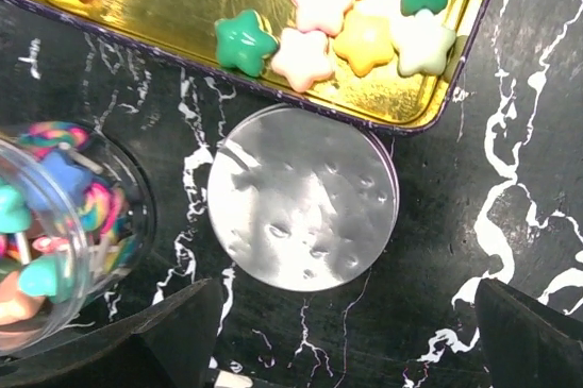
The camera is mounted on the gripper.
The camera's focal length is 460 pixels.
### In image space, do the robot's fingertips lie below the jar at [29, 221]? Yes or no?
Yes.

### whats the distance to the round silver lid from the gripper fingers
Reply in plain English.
The separation between the fingertips and the round silver lid measures 6.5 cm.

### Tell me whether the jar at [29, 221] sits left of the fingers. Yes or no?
yes

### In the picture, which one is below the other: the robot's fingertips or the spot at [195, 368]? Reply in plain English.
The spot at [195, 368] appears below the robot's fingertips in the picture.

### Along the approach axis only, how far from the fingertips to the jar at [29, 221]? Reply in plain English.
Measured along the approach axis, the fingertips are short of the jar at [29, 221] by 3.3 cm.

